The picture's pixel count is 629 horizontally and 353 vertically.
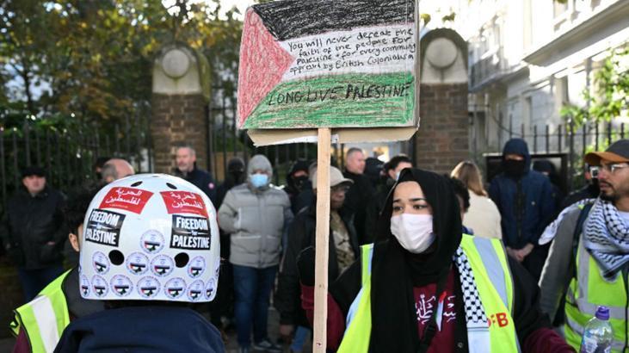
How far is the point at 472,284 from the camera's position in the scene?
8.72 feet

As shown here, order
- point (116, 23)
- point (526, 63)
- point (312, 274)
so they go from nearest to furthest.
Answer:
point (312, 274) < point (116, 23) < point (526, 63)

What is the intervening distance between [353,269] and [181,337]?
1326 mm

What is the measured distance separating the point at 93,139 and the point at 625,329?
21.9 feet

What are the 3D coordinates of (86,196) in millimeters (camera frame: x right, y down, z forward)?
(-1135, 101, 3131)

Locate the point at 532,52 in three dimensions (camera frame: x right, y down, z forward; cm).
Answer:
(759, -430, 2192)

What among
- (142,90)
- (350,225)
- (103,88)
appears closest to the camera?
(350,225)

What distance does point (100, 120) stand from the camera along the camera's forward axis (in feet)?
54.7

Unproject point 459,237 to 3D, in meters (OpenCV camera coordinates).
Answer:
(0.62, 0.26, 2.68)

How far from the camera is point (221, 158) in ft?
39.8

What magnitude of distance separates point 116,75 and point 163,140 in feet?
37.5

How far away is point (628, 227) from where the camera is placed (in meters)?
3.39

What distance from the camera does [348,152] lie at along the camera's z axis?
261 inches

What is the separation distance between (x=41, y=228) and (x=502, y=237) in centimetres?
455

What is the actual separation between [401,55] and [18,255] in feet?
16.8

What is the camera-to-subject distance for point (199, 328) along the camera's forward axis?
1710 millimetres

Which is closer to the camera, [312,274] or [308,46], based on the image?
[308,46]

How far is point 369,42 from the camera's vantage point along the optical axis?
280cm

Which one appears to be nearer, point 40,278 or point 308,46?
point 308,46

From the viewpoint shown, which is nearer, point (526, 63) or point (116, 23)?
point (116, 23)

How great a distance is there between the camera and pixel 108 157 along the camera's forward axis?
7512 mm

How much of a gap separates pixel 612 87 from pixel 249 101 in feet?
20.2

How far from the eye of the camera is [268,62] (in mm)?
2961
